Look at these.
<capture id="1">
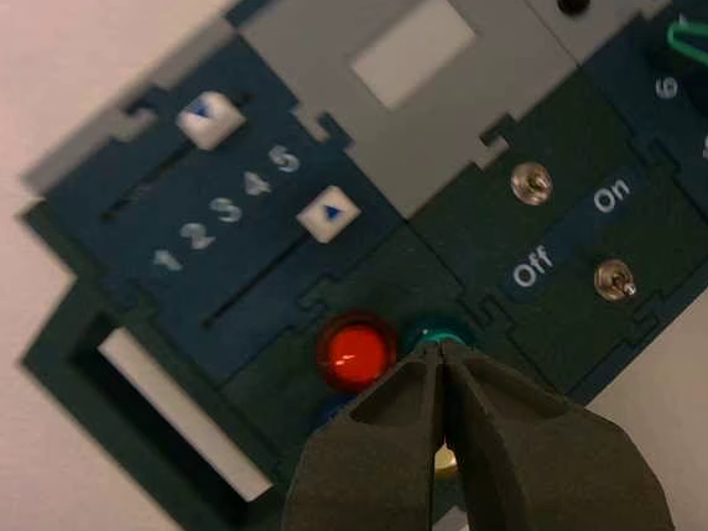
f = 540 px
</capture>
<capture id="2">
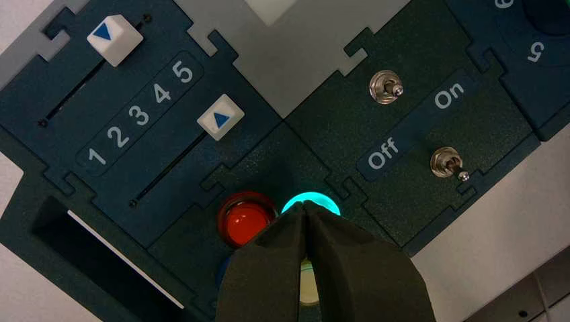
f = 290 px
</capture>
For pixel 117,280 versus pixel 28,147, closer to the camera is pixel 28,147.
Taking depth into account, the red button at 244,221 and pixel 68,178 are 89 millimetres apart.
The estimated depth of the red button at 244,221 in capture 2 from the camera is 145 millimetres.
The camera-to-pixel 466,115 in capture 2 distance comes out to 154 millimetres.
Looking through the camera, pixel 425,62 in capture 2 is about 148 millimetres away.
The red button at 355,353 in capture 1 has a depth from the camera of 206 millimetres.
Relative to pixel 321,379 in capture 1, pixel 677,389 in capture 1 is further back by 79 millimetres.
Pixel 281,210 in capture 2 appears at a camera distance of 155 millimetres.
